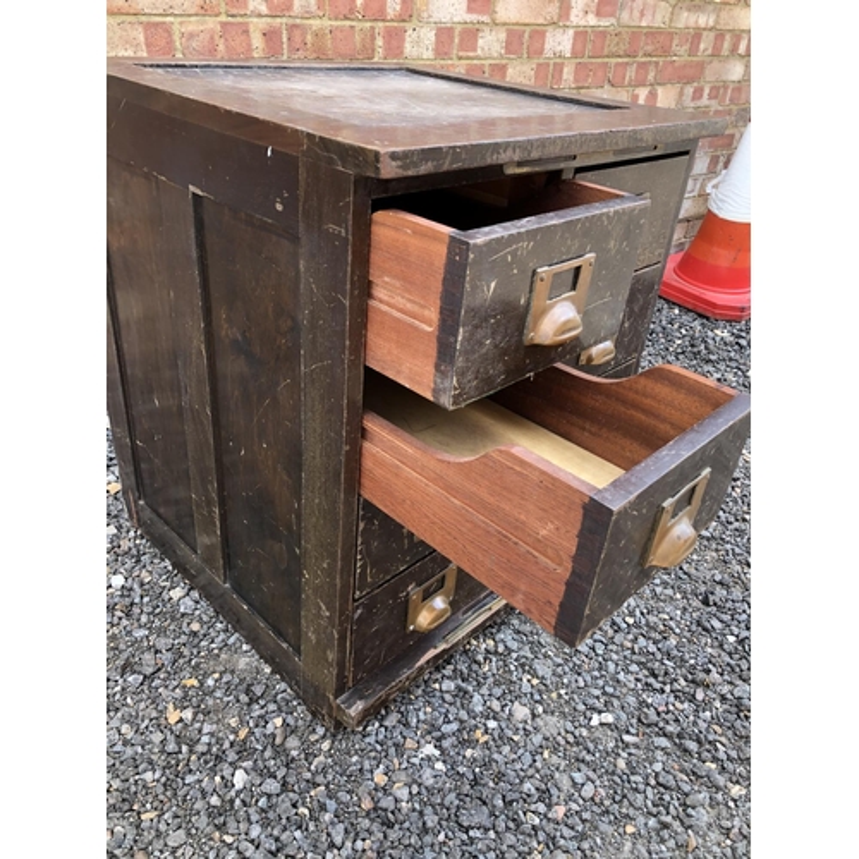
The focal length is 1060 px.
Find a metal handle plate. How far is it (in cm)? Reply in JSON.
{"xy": [677, 524], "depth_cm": 88.4}
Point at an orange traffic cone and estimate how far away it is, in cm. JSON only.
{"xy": [718, 248], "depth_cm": 230.7}
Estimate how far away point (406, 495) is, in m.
0.940
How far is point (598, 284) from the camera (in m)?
0.907
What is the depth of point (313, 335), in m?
0.916
